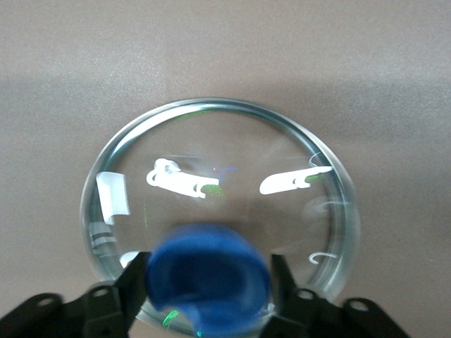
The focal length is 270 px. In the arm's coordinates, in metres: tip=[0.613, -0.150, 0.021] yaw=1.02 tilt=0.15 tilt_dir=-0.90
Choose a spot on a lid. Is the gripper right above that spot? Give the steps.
Lid: at (218, 211)
Spot straight below the gripper: (210, 275)
Offset right in the image ≈ 0.004 m
Offset up in the image ≈ 0.033 m
Image right, in the arm's axes = (cos(yaw), sin(yaw)) = (cos(1.02), sin(1.02)) = (0.523, 0.852)
Image up, in the arm's axes = (-sin(yaw), cos(yaw)) = (-0.852, 0.523)
Move = offset right · image right + offset up · image up = 0.004 · (0.523, 0.852) + 0.033 · (-0.852, 0.523) = (-0.026, 0.021) m
New position = tip + move = (0.613, -0.150) + (-0.026, 0.021) = (0.587, -0.129) m
Distance to move = √((-0.026)² + 0.021²) = 0.033 m
Lined up (within 0.02 m)? 0.033 ≥ 0.02, so no
